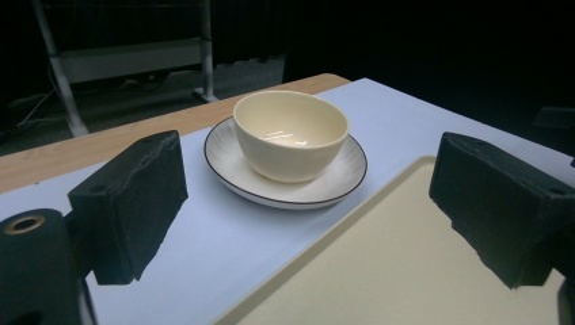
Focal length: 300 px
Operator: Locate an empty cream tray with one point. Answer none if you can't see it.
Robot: (400, 278)
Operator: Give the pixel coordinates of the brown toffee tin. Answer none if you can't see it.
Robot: none
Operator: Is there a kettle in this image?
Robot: nope
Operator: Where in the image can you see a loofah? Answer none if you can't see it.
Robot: none
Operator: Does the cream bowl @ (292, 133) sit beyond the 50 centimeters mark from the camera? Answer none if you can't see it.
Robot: nope
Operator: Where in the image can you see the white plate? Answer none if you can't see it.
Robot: (223, 159)
